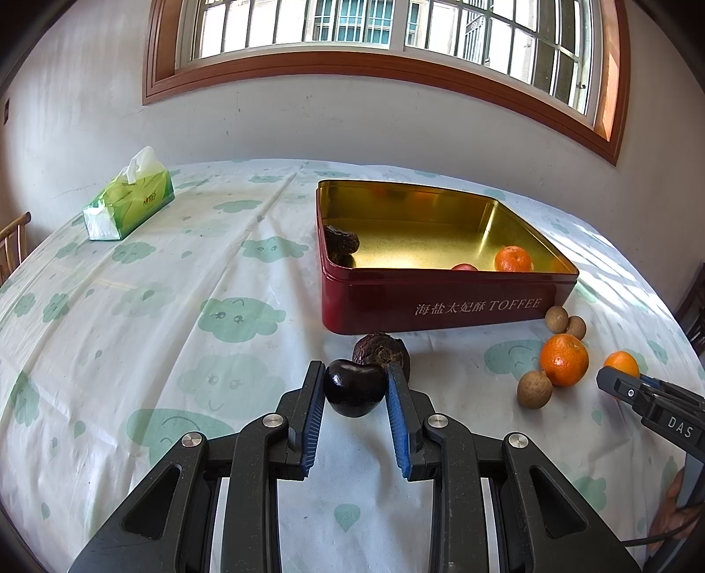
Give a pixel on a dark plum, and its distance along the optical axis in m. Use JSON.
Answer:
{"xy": [354, 387], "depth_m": 0.107}

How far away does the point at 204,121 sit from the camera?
0.557 m

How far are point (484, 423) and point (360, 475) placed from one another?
0.256 feet

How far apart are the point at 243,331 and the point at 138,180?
0.315m

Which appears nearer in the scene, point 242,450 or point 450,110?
point 242,450

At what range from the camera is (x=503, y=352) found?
0.175m

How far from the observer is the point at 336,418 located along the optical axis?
13.3cm

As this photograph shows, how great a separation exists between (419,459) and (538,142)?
82.9cm

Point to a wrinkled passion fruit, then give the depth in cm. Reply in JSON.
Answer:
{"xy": [382, 351], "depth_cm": 14.1}

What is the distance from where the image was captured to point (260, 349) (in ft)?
0.531

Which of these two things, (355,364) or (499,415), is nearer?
(355,364)

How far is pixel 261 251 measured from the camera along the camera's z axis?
0.245m

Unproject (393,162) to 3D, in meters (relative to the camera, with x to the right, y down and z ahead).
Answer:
(0.101, -0.351, 0.631)

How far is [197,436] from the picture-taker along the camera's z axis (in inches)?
2.56

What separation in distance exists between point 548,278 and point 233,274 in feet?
0.858

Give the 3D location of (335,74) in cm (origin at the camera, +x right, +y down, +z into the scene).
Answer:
(-4.7, -54.5, 49.1)

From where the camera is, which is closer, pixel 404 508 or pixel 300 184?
pixel 404 508

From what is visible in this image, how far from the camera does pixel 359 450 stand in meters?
0.120

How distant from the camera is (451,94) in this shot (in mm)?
496

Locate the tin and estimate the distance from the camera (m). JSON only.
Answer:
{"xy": [445, 304], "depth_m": 0.174}
